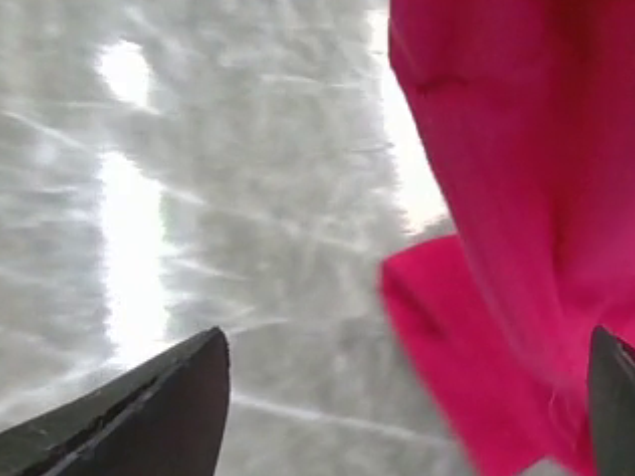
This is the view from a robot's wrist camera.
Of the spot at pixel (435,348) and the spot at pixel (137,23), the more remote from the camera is the spot at pixel (137,23).
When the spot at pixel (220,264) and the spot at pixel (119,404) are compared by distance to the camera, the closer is the spot at pixel (119,404).
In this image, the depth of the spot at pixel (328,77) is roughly 38.9 cm.
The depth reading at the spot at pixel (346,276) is 36.2 cm.
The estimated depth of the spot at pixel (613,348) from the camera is 12.8 cm.
